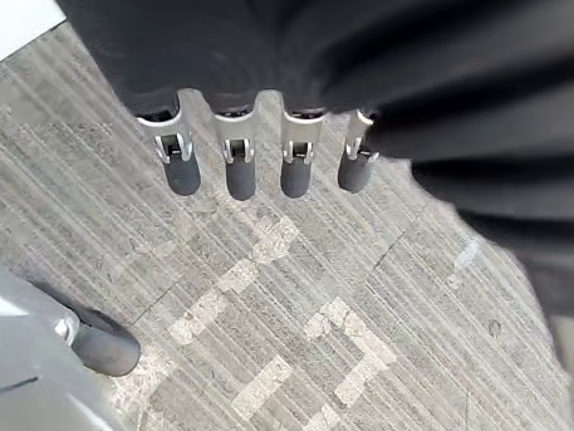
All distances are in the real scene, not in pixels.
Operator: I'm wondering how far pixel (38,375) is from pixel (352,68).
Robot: 28.0 cm
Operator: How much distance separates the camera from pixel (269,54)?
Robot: 7.5 cm
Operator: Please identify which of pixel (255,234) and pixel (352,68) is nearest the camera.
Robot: pixel (352,68)
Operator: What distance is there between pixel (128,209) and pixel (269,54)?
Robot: 54.6 cm
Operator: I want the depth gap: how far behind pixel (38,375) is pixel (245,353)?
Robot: 36.1 cm
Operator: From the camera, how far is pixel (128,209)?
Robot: 56.9 cm
